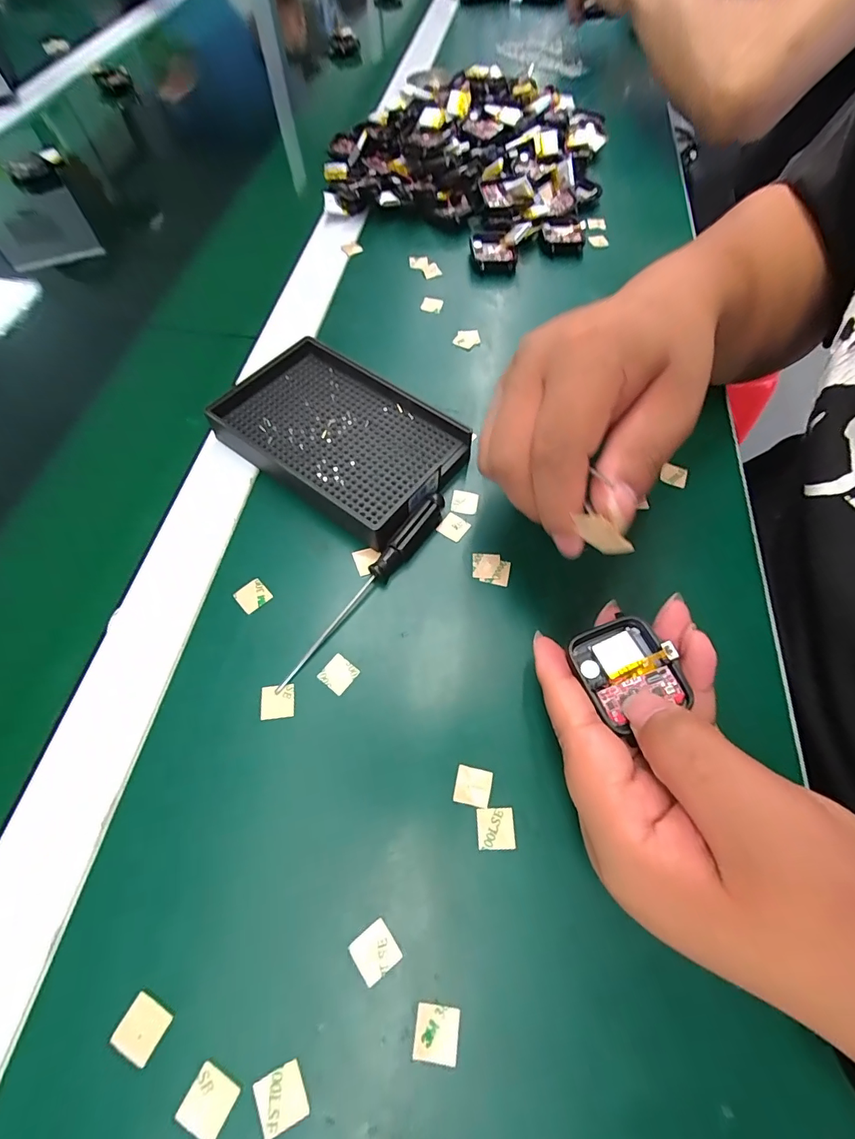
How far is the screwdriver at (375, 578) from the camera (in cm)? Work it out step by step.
Edge pixels: (444, 499), (276, 692)
Real size across the line of sight ≈ 13.3 cm
Apparent size = sqrt((444 - 276)^2 + (692 - 499)^2) = 256 px
Focal length ≈ 440 px
Distance = focal length * real size / apparent size = 440 * 13.3 / 256 = 22.9 cm
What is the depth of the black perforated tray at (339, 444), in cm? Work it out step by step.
Edge pixels: (253, 374), (430, 495)
Real size across the line of sight ≈ 13.1 cm
Apparent size = sqrt((430 - 253)^2 + (495 - 374)^2) = 214 px
Distance = focal length * real size / apparent size = 440 * 13.1 / 214 = 26.9 cm
